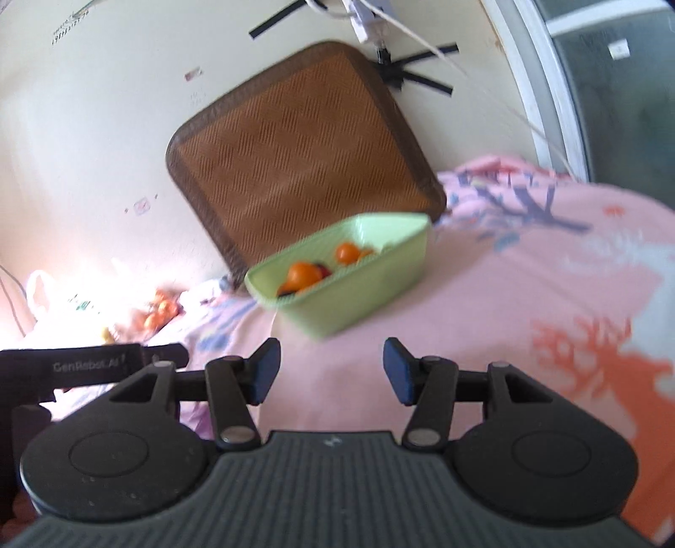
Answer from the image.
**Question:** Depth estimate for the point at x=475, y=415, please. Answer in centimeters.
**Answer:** About 13.4 centimeters.

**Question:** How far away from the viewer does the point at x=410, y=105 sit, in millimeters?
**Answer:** I'd say 461 millimeters.

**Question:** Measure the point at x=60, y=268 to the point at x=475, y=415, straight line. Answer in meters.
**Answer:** I get 0.808 meters.

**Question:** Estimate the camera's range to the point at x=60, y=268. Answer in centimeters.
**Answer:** I'd estimate 53.4 centimeters.

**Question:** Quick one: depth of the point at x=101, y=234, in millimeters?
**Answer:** The point at x=101, y=234 sits about 517 millimeters away.

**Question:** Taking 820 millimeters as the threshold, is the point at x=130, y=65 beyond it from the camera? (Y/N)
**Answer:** N.

